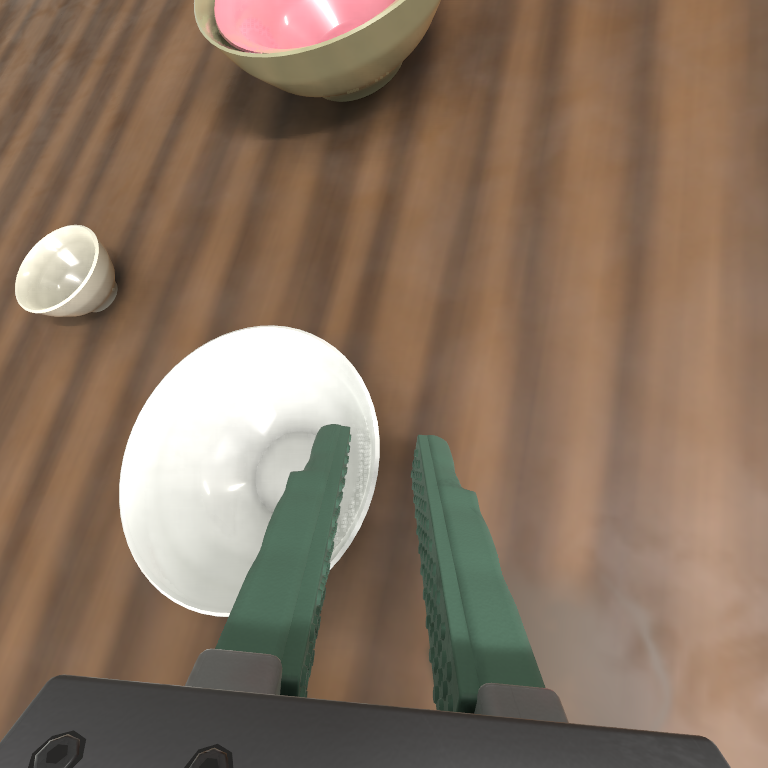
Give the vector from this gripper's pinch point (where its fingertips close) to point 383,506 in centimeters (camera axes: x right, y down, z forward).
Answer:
(0.1, 3.5, 5.5)

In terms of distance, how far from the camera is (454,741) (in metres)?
0.052

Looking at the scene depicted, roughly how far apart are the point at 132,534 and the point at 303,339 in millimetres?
109

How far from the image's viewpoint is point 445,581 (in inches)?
3.63

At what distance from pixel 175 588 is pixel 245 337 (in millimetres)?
109

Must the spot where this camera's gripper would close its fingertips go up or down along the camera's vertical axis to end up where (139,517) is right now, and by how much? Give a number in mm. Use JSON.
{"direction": "down", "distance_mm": 34}

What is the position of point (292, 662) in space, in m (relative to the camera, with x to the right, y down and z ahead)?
(-0.014, 0.043, 0.071)

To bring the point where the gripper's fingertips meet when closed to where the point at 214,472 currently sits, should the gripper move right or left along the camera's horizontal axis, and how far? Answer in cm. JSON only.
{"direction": "left", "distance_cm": 8.5}

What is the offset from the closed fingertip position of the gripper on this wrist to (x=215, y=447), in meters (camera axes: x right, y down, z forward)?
(-0.086, 0.008, 0.067)

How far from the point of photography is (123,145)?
375 millimetres

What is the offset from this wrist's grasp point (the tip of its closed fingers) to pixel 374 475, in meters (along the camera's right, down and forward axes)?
(-0.003, 0.010, 0.004)

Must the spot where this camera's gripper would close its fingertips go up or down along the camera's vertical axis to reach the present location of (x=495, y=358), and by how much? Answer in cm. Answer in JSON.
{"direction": "up", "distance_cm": 3.8}

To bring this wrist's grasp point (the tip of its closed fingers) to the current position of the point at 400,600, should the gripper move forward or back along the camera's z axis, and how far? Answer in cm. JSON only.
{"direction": "forward", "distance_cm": 4.0}

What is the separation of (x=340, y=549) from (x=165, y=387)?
11.5cm

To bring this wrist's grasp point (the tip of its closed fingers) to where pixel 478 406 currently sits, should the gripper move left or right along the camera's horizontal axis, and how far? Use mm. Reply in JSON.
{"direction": "right", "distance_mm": 48}

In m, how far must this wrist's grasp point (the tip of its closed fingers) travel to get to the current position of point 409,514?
0.065

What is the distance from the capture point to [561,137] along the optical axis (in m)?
0.265

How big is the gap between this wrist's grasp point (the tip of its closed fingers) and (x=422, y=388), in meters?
0.076

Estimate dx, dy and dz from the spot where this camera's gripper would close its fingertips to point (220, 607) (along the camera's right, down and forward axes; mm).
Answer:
(-61, 59, 4)

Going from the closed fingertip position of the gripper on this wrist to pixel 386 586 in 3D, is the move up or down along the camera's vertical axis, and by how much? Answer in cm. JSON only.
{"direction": "down", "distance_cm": 6.9}
